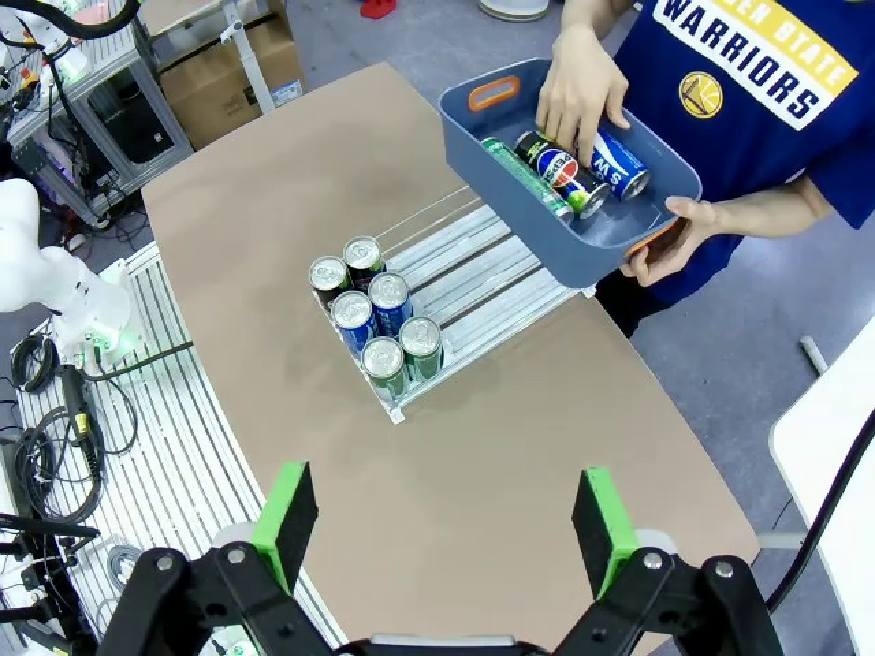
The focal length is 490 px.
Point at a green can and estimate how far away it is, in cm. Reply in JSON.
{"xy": [420, 334], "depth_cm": 59.7}
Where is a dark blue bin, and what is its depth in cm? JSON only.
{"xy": [496, 103], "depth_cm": 56.9}
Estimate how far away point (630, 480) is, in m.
0.66
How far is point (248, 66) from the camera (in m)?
1.65
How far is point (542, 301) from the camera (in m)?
0.76
